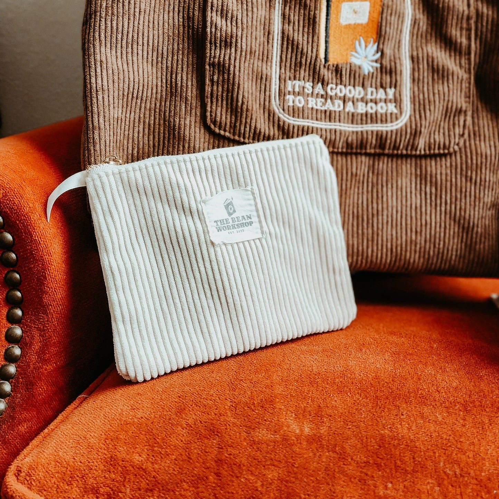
<question>Estimate the cream corduroy pouch's real width, not how big it looks in the image. Use millimetres. Number only.</question>
<answer>198</answer>
<question>is the embroidered daisy flower over 70mm wide</question>
<answer>no</answer>
<question>What is the Euclidean distance between the embroidered daisy flower at (x=365, y=55) and the embroidered patch at (x=232, y=216) in millimetres? Number only.</question>
<answer>209</answer>
<question>Determine whether the embroidered patch at (x=232, y=216) is wider than 30mm.</question>
<answer>yes</answer>
